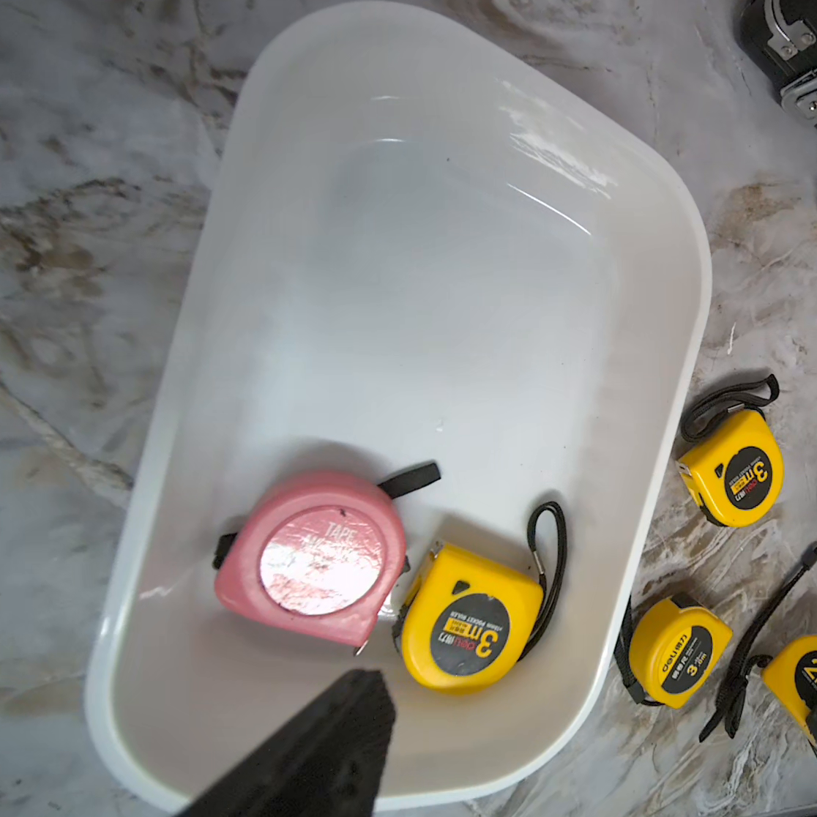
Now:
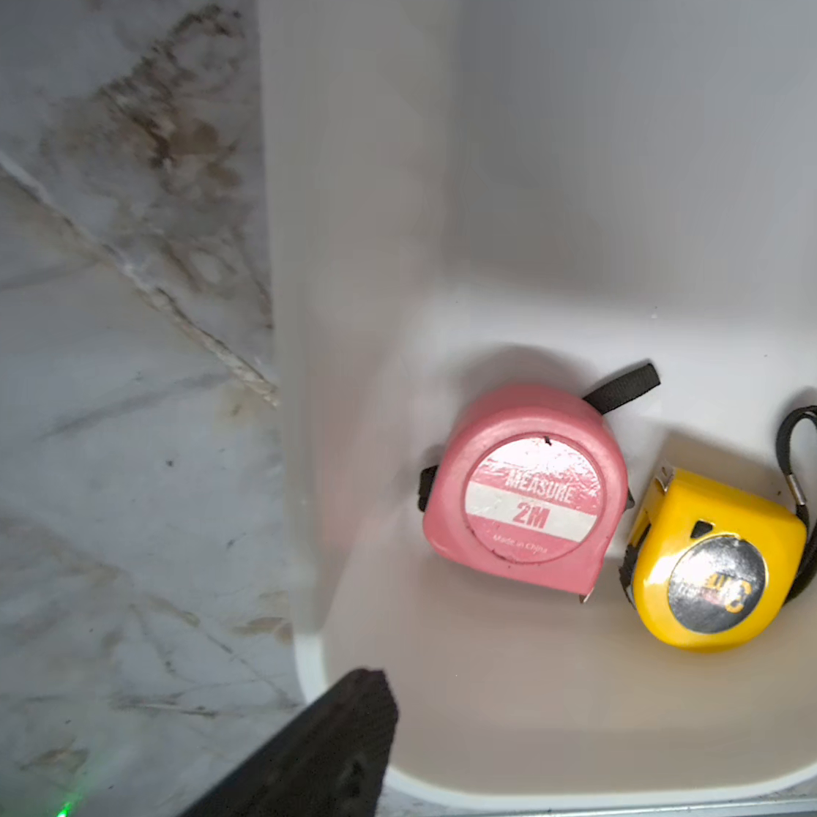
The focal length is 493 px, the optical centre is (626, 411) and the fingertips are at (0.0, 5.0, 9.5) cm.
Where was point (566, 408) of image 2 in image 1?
[362, 490]
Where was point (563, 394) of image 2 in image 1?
[360, 480]
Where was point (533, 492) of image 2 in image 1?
[324, 554]
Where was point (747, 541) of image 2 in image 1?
[496, 598]
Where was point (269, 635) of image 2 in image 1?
out of view
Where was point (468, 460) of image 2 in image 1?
[270, 525]
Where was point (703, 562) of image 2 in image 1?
[460, 614]
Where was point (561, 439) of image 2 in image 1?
[354, 512]
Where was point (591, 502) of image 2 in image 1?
[373, 565]
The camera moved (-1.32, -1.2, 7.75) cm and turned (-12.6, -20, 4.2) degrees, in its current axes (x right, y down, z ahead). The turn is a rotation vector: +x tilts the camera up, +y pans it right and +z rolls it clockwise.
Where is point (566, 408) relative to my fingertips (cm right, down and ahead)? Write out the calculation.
Match in image 1: (362, 490)
Lens distortion: small, but non-square pixels can throw off triangulation
Depth by eye ≈ 15.1 cm
Right of the camera = (x - centre x) × depth / focal length = (566 - 626) × 15.1 / 493 = -1.8 cm
Down from the camera = (y - centre y) × depth / focal length = (408 - 411) × 15.1 / 493 = -0.1 cm
Offset = (right, down, depth) - fingertips = (-1.8, -0.1, 15.1) - (0.0, 5.0, 9.5) = (-1.8, -5.1, 5.6) cm
Would closing now pinch that exact spot? no
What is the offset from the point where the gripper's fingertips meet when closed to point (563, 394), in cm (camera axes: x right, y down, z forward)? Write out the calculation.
Match in image 1: (360, 480)
Lens distortion: small, but non-square pixels can throw off triangulation
Depth by eye ≈ 15.8 cm
Right of the camera = (x - centre x) × depth / focal length = (563 - 626) × 15.8 / 493 = -2.0 cm
Down from the camera = (y - centre y) × depth / focal length = (394 - 411) × 15.8 / 493 = -0.5 cm
Offset = (right, down, depth) - fingertips = (-2.0, -0.5, 15.8) - (0.0, 5.0, 9.5) = (-2.0, -5.5, 6.3) cm
Would closing now pinch that exact spot? no
